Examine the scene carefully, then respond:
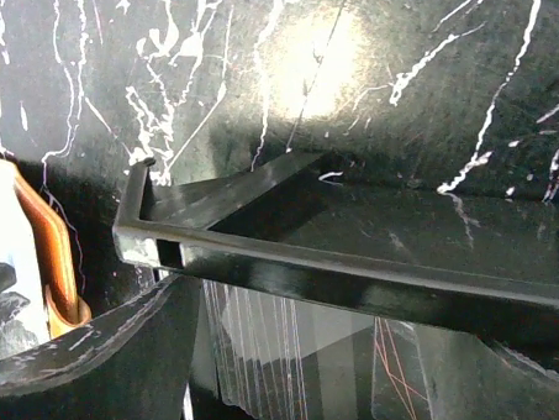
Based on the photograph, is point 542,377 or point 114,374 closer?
point 542,377

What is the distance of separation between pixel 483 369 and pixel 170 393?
0.239 ft

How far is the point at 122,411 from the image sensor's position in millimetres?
89

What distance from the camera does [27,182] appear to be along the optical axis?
0.256 metres

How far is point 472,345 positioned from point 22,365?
7.9 cm

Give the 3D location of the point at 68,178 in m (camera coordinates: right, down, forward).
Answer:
(-0.101, -0.015, 0.240)

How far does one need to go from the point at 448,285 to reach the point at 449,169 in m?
0.076

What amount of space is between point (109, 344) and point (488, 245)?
8.5 centimetres

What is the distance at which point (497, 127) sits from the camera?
0.462 feet

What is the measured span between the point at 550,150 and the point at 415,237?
0.055 m

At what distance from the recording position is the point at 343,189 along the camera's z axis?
163 millimetres

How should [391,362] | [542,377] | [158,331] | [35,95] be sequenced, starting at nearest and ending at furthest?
[542,377]
[158,331]
[391,362]
[35,95]

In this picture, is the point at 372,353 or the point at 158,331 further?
the point at 372,353

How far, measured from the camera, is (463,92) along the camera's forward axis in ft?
0.466

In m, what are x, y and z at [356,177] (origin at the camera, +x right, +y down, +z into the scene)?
(0.027, -0.011, 0.168)

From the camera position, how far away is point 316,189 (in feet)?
0.531

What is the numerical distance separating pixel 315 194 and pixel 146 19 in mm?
96

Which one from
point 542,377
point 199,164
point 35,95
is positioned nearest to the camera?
point 542,377

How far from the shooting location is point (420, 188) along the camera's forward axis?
15.9 centimetres

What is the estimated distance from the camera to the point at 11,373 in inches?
2.84

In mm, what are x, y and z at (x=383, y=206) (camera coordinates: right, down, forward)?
(31, -1, 144)

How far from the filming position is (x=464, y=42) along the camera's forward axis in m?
0.137

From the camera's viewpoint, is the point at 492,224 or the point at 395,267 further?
the point at 492,224
